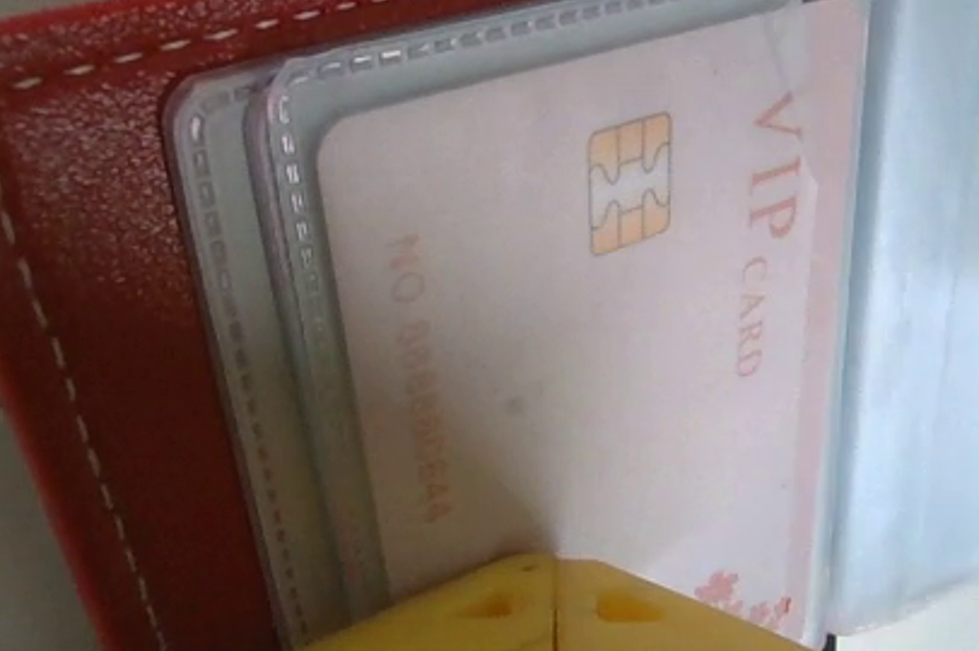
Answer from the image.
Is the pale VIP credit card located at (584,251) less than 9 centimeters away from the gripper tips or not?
Yes
